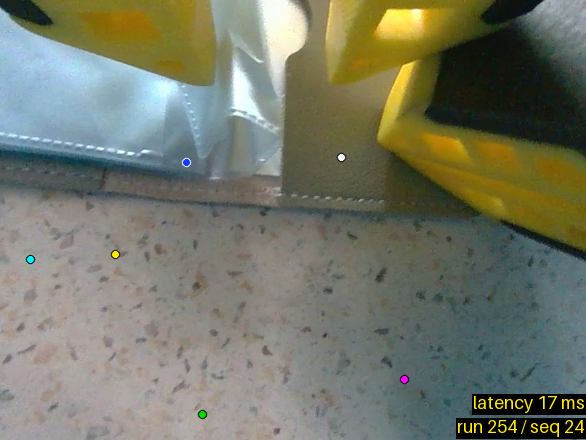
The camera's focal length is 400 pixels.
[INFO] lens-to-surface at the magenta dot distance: 10 centimetres
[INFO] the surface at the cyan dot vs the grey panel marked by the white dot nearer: the surface at the cyan dot
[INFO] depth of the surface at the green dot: 9 centimetres
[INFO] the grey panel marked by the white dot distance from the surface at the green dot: 7 centimetres
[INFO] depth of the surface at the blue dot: 10 centimetres
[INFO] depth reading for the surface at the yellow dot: 10 centimetres
